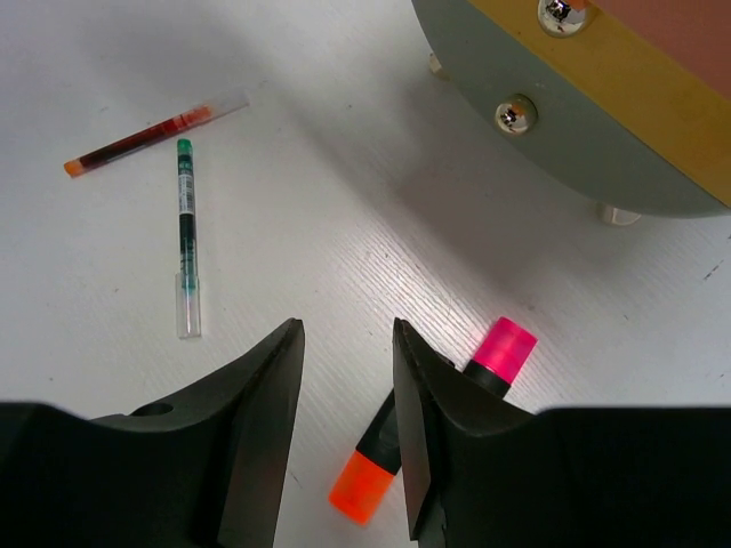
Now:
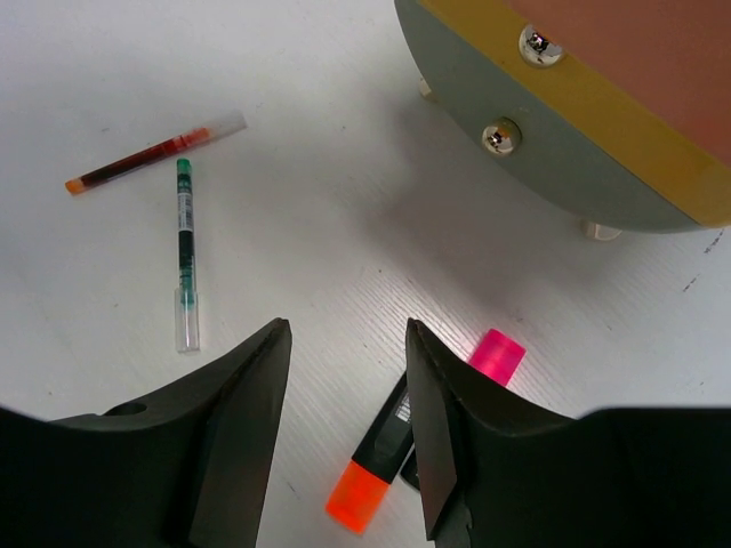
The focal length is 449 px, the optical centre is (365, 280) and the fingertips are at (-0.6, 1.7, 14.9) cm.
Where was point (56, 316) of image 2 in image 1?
[56, 302]
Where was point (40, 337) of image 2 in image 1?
[41, 322]
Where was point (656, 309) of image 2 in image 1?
[675, 298]
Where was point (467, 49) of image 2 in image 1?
[480, 19]
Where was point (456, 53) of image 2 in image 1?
[468, 24]
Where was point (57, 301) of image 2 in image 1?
[57, 286]
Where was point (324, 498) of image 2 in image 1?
[328, 488]
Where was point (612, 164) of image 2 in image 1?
[636, 144]
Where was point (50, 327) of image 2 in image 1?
[51, 312]
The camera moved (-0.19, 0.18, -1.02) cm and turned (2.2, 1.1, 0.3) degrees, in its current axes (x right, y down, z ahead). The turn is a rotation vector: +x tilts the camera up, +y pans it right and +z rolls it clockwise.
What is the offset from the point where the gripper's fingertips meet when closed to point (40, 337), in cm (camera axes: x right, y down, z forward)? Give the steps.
In image 1: (41, 322)
Lens distortion: small
Corrected for the turn = (41, 322) rotated by (-2.2, -1.1, -0.3) degrees = (26, 342)
Disparity in x = 26 - 40 = -14 px
Pixels from centre = 26 - 365 = -339 px
Depth = (focal length * move right - pixels from centre * move ahead) / disparity = (449 * (-0.19) - (-339) * (-1.02)) / (-14) = (-85.31 - 345.78) / (-14) = -431.09 / (-14) = 30.8 cm
Right of the camera: about -22.7 cm
Down from the camera: about 3.9 cm
Offset = (right, down, depth) - fingertips = (-22.7, 3.9, 30.8) - (-0.6, 1.7, 14.9) = (-22.1, 2.2, 15.9) cm
Would closing now pinch that exact spot? no
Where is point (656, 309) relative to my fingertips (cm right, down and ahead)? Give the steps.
In image 1: (675, 298)
Lens distortion: small
Corrected for the turn = (675, 298) rotated by (-2.2, -1.1, -0.3) degrees = (663, 313)
Disparity in x = 663 - 656 = 7 px, too small to triangulate
Depth by eye: about 28.7 cm
Right of the camera: about 18.8 cm
Down from the camera: about 1.9 cm
Offset = (right, down, depth) - fingertips = (18.8, 1.9, 28.7) - (-0.6, 1.7, 14.9) = (19.4, 0.2, 13.8) cm
Would closing now pinch that exact spot? no
